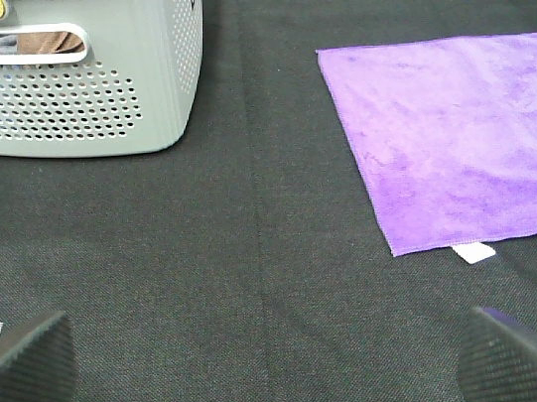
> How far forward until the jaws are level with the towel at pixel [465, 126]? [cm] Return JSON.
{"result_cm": 34}
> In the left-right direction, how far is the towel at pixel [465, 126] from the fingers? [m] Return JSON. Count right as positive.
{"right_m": 0.18}
